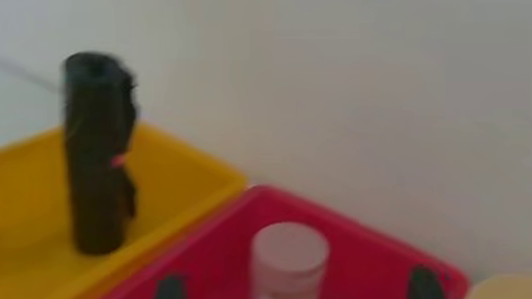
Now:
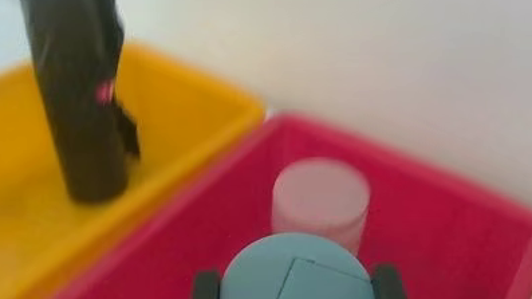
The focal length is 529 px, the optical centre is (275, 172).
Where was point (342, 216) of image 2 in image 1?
[306, 265]
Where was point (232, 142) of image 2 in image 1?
[219, 206]
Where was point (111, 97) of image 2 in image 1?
[121, 165]
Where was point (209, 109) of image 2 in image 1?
[199, 179]
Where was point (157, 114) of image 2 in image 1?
[153, 182]
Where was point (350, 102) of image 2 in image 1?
[315, 179]
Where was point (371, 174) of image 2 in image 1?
[331, 235]
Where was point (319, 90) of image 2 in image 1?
[289, 168]
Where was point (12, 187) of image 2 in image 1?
[24, 237]
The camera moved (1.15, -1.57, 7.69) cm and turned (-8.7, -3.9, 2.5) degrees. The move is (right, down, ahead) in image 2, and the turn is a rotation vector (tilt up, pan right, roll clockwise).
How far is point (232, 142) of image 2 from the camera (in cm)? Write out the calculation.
In image 1: (219, 206)
Lens distortion: small
With the camera's turn undone = (219, 206) rotated by (8.7, 3.9, -2.5) degrees = (255, 127)
Parallax in x = 255 - 232 = 23 px
Pixels from centre = 255 - 275 = -20 px
Depth = (focal length * move right - pixels from centre * move ahead) / parallax = (529 * 1.15 - (-20) * 7.69) / 23 = (608.35 - (-153.8)) / 23 = 762.15 / 23 = 33.1 cm
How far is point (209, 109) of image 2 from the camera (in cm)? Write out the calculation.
In image 1: (199, 179)
Lens distortion: small
With the camera's turn undone = (199, 179) rotated by (8.7, 3.9, -2.5) degrees = (234, 101)
Parallax in x = 234 - 209 = 25 px
Pixels from centre = 234 - 275 = -41 px
Depth = (focal length * move right - pixels from centre * move ahead) / parallax = (529 * 1.15 - (-41) * 7.69) / 25 = (608.35 - (-315.29)) / 25 = 923.64 / 25 = 36.9 cm
